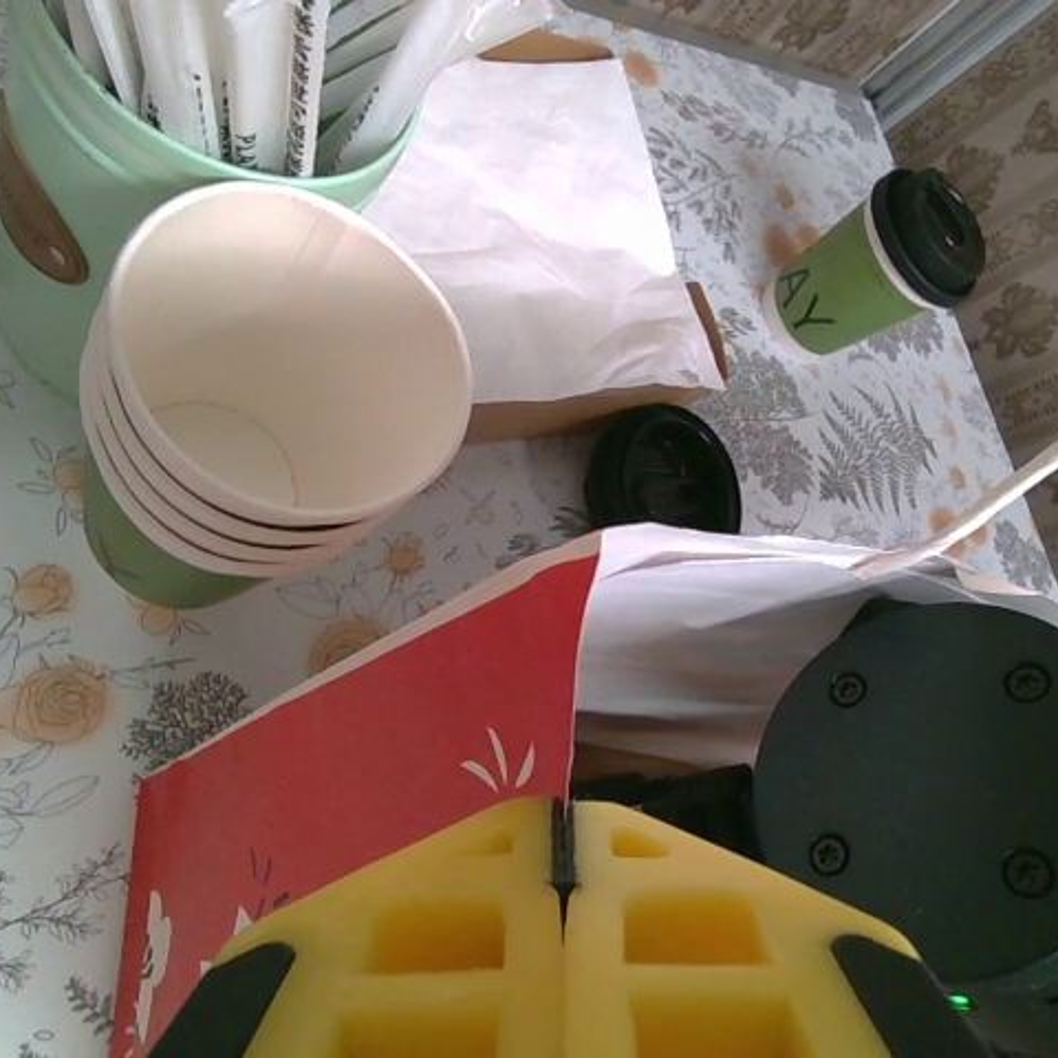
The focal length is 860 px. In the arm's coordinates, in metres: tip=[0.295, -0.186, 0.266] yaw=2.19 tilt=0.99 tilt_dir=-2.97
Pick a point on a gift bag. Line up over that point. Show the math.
Gift bag: pixel (353, 748)
Spot straight below the gripper: (246, 871)
Error right in the image ≈ 0.000 m
Error up in the image ≈ 0.019 m
Image right, in the arm's axes = (cos(yaw), sin(yaw)) = (cos(2.19), sin(2.19)) = (-0.580, 0.814)
Image up, in the arm's axes = (-sin(yaw), cos(yaw)) = (-0.814, -0.580)
Move = error right × image right + error up × image up = 0.000 × (-0.580, 0.814) + 0.019 × (-0.814, -0.580) = (-0.015, -0.011) m
Goal = tip + move = (0.295, -0.186) + (-0.015, -0.011) = (0.280, -0.197) m
Length of the move = √((-0.015)² + (-0.011)²) = 0.019 m
Lined up before moving (within 0.02 m)? 0.019 < 0.02, so yes
